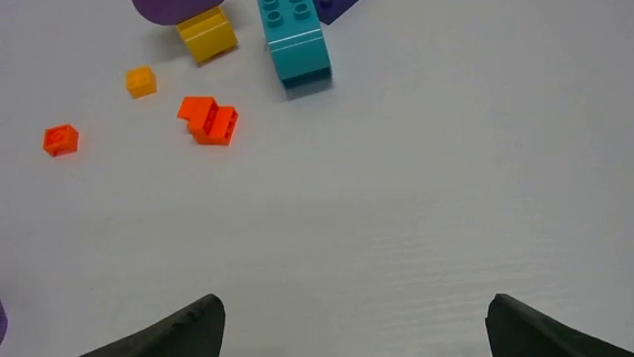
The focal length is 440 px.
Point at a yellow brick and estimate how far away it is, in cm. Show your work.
Location: (208, 36)
Endpoints: (187, 44), (229, 24)
Size in pixels = sqrt((229 - 187)**2 + (44 - 24)**2) = 47 px
Physical size ~ 3.0 cm
Distance = focal length * physical size / size in pixels = 440 * 3.0 / 47 = 28.1 cm
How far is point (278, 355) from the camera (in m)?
0.202
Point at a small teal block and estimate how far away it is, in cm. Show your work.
Location: (290, 18)
Endpoints: (267, 44), (321, 29)
Size in pixels = sqrt((321 - 267)**2 + (44 - 29)**2) = 56 px
Physical size ~ 3.1 cm
Distance = focal length * physical size / size in pixels = 440 * 3.1 / 56 = 24.4 cm
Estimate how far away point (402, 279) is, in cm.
21.2
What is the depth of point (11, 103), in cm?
30.2
